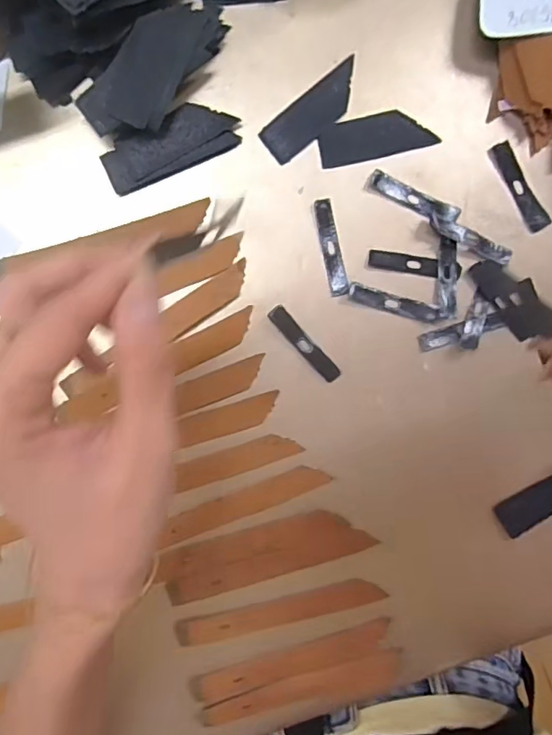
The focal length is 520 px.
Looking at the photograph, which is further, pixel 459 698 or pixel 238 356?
pixel 459 698

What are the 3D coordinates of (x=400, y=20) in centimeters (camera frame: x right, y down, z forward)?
(6.5, -18.9, 30.4)

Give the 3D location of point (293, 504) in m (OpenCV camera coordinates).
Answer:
(0.009, 0.083, 0.308)

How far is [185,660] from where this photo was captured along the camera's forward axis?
0.306 m

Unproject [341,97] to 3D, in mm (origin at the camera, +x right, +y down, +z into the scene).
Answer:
(34, -149, 303)

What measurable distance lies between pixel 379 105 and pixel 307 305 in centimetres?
11.7

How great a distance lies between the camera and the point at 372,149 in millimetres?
307

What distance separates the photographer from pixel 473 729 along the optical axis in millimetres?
353

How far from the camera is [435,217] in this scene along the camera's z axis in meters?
0.305

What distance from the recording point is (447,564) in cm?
32.3

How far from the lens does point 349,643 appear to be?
0.318 metres

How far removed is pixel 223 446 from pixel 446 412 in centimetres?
13.4

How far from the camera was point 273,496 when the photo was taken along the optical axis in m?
0.306

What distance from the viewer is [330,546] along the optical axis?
0.314 metres

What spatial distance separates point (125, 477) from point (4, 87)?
0.808 ft

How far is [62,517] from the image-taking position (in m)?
0.158

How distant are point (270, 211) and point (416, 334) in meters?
0.110

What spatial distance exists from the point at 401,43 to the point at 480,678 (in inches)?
16.52

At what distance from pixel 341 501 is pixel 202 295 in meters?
0.146

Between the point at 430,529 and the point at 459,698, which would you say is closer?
the point at 430,529
